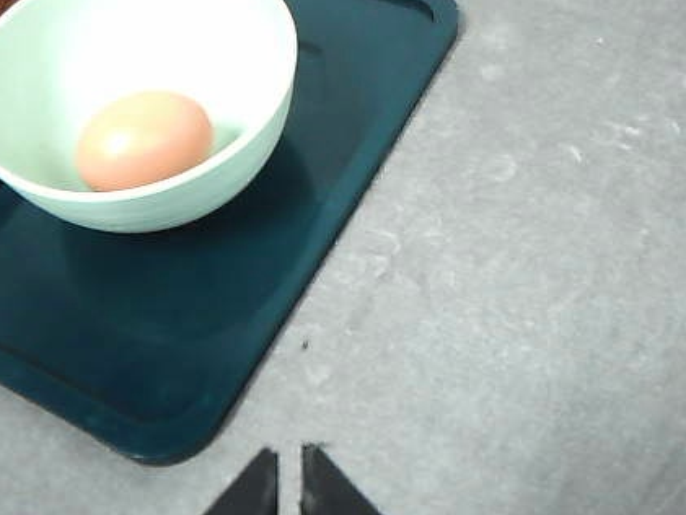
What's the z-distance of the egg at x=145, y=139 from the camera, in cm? roughly 29.8 centimeters
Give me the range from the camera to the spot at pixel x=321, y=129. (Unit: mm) roughly 341 millimeters
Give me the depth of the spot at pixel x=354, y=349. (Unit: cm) roughly 28.7 centimeters
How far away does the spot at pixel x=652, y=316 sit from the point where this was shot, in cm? roughly 28.8 centimeters
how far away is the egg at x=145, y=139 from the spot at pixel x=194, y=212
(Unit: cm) roughly 4.3 centimeters
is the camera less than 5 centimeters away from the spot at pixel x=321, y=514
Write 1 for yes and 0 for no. 0
